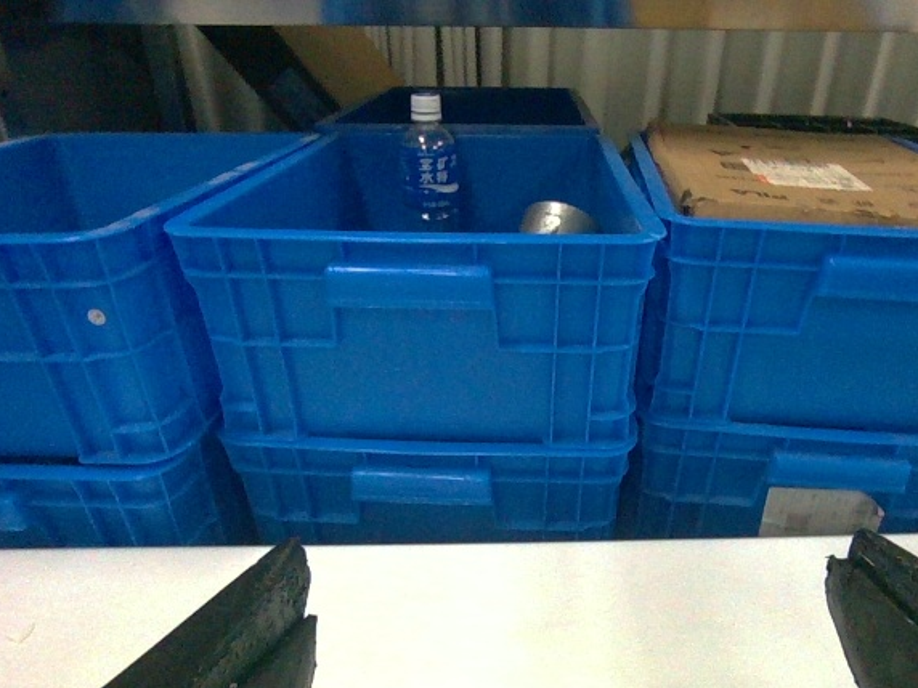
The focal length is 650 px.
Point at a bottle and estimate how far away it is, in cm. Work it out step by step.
Location: (427, 148)
Opposite edges: (401, 164), (455, 161)
Size in the image = √((455 - 401)² + (164 - 161)²) = 54 px
Physical size ≈ 5.7 cm
Distance = focal length × physical size / size in the image = 650 × 5.7 / 54 = 68.6 cm
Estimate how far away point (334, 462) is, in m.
0.478
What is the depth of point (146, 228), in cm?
39.4
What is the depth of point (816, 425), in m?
0.497
